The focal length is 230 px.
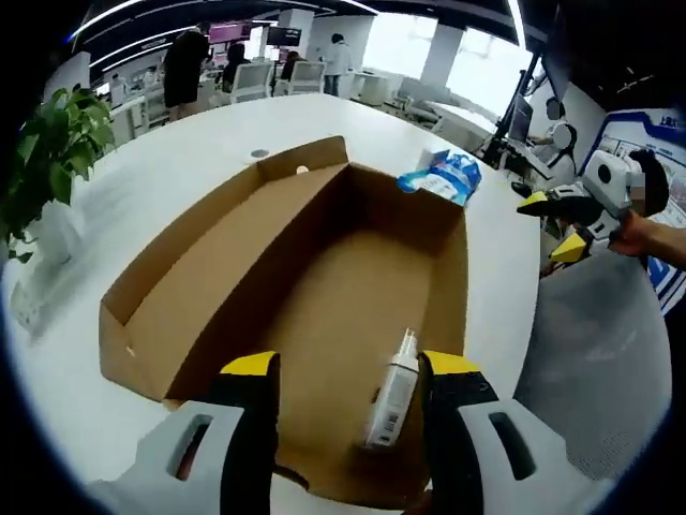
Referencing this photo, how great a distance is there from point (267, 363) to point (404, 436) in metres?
0.125

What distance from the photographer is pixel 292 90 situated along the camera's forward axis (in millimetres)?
2332

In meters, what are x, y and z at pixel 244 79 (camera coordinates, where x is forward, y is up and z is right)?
(1.602, 1.791, -1.092)

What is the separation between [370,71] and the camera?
387.1 centimetres

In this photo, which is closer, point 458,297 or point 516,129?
point 458,297

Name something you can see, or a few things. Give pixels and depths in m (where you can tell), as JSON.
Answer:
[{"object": "blue soft wipes pack", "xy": [445, 177], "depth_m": 0.421}, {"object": "white round table", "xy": [182, 172], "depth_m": 0.343}, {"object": "potted plant", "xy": [54, 140]}, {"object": "white bottle", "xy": [391, 402], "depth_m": 0.150}, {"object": "open cardboard shoe box", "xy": [322, 268], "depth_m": 0.256}]

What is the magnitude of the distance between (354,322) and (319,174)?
171mm

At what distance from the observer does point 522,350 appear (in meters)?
0.226

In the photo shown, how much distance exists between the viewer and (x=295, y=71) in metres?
2.130

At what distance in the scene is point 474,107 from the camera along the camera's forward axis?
3.229 metres

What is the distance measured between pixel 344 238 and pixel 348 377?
17.1cm

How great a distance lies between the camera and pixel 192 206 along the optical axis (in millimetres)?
222

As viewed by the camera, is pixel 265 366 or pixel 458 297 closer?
pixel 265 366

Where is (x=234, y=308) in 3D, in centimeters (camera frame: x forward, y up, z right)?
(13.4, -3.6, -7.8)

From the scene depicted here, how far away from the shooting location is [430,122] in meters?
3.280

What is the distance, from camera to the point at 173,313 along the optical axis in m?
0.126

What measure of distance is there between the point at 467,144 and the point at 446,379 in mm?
2800

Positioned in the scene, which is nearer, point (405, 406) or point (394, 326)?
point (405, 406)
